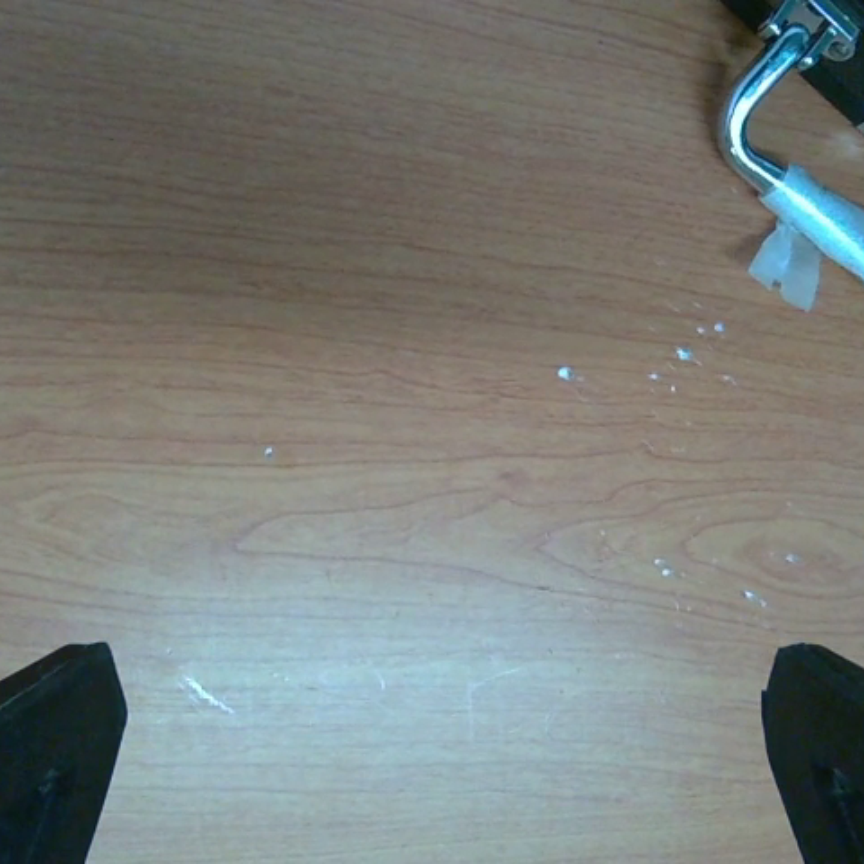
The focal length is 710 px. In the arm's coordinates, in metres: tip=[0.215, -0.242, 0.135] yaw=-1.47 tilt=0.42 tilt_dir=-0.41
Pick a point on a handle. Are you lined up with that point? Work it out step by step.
Handle: pixel (798, 45)
Spot straight below the gripper: (358, 520)
Offset right in the image ≈ 0.125 m
Offset up in the image ≈ 0.139 m
Image right, in the arm's axes = (cos(yaw), sin(yaw)) = (cos(-1.47), sin(-1.47)) = (0.101, -0.995)
Image up, in the arm's axes = (-sin(yaw), cos(yaw)) = (0.995, 0.101)
Move = offset right × image right + offset up × image up = 0.125 × (0.101, -0.995) + 0.139 × (0.995, 0.101) = (0.151, -0.110) m
Target = tip + move = (0.215, -0.242) + (0.151, -0.110) = (0.366, -0.352) m
Length of the move = √(0.151² + (-0.110)²) = 0.187 m
Lined up (within 0.02 m)? 0.187 ≥ 0.02, so no
